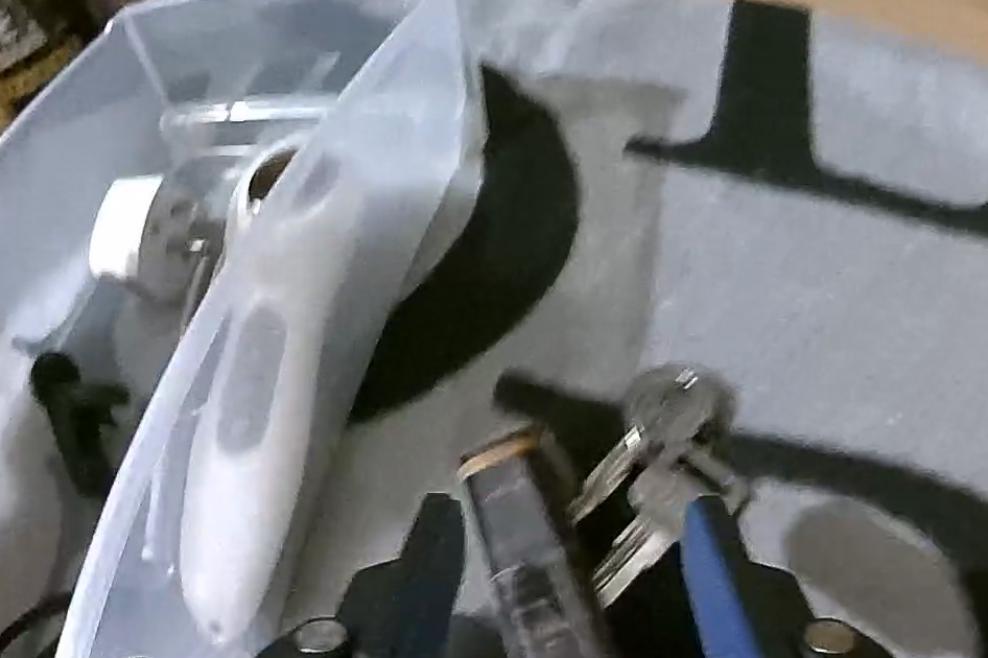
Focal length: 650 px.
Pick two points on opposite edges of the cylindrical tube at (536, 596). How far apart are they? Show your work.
True size ~ 2.2 cm
Opposite edges: (496, 610), (591, 579)
Size in the image = sqrt((591 - 496)**2 + (610 - 579)**2) = 100 px
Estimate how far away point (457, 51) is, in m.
0.195
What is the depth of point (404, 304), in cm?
19.4
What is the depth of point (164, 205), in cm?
17.8
